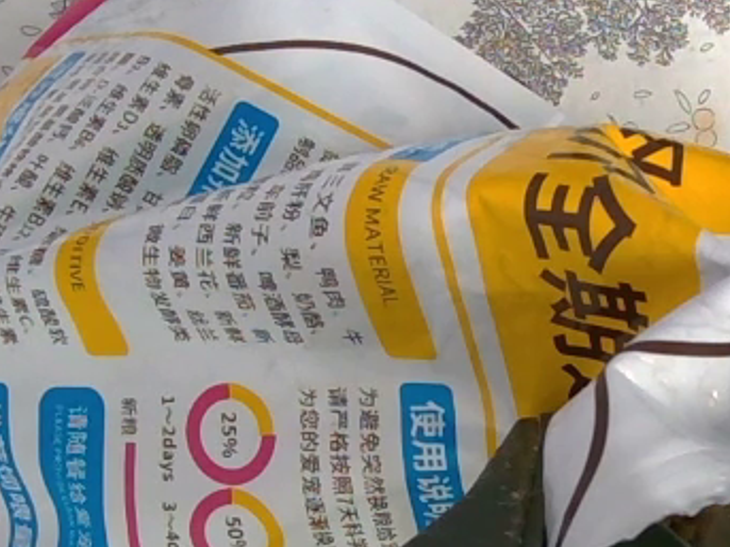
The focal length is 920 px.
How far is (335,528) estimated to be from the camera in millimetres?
169

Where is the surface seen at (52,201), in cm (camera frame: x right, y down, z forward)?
(-6.3, -1.5, 21.0)

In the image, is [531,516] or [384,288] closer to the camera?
[531,516]

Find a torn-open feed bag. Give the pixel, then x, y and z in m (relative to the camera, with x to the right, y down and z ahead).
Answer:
(301, 313), at (-0.010, 0.007, 0.165)

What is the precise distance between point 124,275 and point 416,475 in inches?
2.63

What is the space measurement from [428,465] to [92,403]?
0.234 feet

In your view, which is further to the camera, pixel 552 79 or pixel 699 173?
pixel 552 79

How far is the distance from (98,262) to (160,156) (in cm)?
3.0

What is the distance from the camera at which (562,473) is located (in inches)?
4.21

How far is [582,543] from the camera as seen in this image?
3.48 inches

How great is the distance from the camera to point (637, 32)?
353 mm

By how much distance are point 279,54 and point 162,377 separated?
0.07 m

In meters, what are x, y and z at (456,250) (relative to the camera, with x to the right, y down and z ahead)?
(0.015, -0.004, 0.143)

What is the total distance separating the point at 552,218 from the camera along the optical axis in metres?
0.13

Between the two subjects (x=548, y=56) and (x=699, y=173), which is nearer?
(x=699, y=173)

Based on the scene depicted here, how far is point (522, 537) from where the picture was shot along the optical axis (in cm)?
9.1

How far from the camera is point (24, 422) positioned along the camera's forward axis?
200 mm

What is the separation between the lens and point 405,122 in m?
0.20
